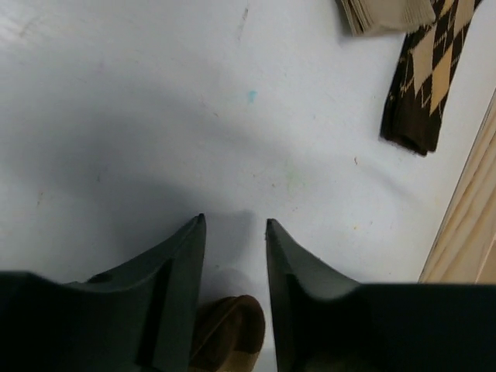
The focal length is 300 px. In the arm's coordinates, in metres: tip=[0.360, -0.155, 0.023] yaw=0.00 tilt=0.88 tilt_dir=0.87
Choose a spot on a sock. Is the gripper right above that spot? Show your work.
Sock: pixel (415, 102)
Where the gripper would land: (219, 216)
Gap right in the image: about 0.160 m
Gap up in the image: about 0.061 m
Image right, in the arm's axes = (cos(yaw), sin(yaw)) = (cos(0.00), sin(0.00)) = (1.000, 0.000)
Image up, in the arm's axes = (-sin(yaw), cos(yaw)) = (0.000, 1.000)
Move = gap right * image right + gap up * image up = 0.160 * (1.000, 0.000) + 0.061 * (0.000, 1.000) = (0.160, 0.061) m
Target = tip + move = (0.360, -0.155) + (0.160, 0.061) = (0.520, -0.094) m
Distance to move = sqrt(0.160^2 + 0.061^2) = 0.171 m
Lined up (within 0.02 m)? 0.171 >= 0.02, so no
